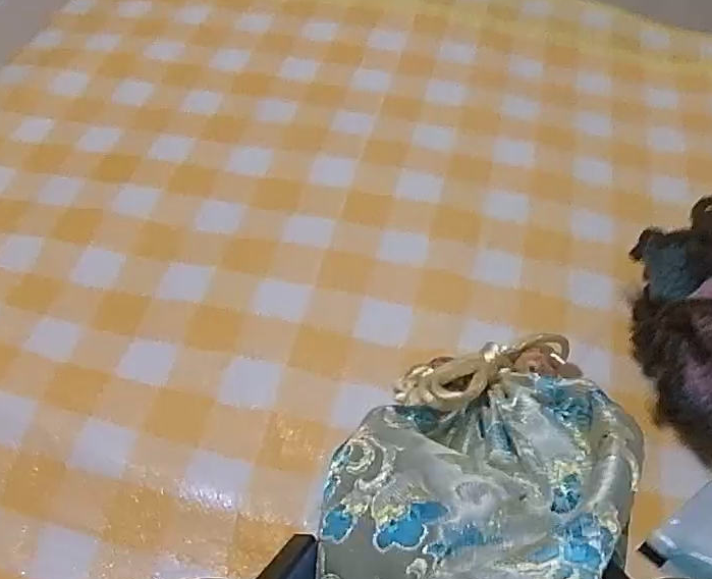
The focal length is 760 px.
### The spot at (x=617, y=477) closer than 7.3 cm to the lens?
no

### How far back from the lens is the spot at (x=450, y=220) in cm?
32.0 cm

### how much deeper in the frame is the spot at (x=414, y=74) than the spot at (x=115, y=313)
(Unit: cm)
11.4 cm

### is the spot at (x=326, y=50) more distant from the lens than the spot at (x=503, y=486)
yes

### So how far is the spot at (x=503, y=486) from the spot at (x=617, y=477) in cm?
2.1 cm

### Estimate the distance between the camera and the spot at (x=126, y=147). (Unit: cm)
34.4 cm

